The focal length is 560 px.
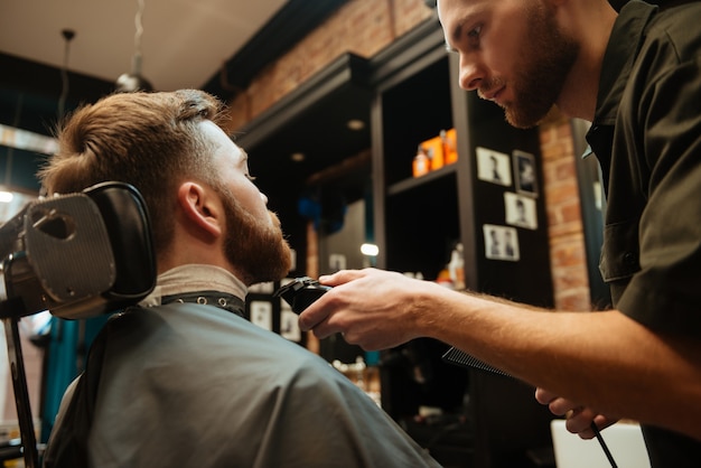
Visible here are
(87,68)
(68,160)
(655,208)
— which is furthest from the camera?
(87,68)

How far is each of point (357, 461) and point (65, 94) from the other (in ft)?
15.8

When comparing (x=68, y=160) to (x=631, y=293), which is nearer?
(x=631, y=293)

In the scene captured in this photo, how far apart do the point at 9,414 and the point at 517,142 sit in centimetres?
629

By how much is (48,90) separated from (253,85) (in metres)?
1.68

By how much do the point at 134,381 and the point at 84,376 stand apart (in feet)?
0.54

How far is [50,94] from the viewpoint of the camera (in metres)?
4.69

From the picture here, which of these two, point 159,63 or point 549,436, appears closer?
point 549,436

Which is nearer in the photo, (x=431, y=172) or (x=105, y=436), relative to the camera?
(x=105, y=436)

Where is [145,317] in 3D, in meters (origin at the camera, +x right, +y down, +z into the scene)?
(-0.38, 0.16, 1.05)

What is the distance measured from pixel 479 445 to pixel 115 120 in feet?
5.63

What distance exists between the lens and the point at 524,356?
873 mm

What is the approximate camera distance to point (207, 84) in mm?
4949

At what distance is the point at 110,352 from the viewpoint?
1.01 metres

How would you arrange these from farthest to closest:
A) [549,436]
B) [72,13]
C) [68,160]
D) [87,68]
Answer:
1. [87,68]
2. [72,13]
3. [549,436]
4. [68,160]

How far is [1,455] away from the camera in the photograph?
1705 millimetres

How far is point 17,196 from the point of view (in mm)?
5398

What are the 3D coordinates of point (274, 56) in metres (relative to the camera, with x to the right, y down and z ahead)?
(-0.60, -1.41, 4.45)

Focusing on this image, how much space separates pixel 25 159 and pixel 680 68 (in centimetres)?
586

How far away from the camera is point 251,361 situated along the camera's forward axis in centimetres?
93

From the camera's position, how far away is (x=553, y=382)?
0.86 metres

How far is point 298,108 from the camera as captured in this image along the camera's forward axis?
3242 millimetres

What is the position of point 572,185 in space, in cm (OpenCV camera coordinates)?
(100, -22, 252)
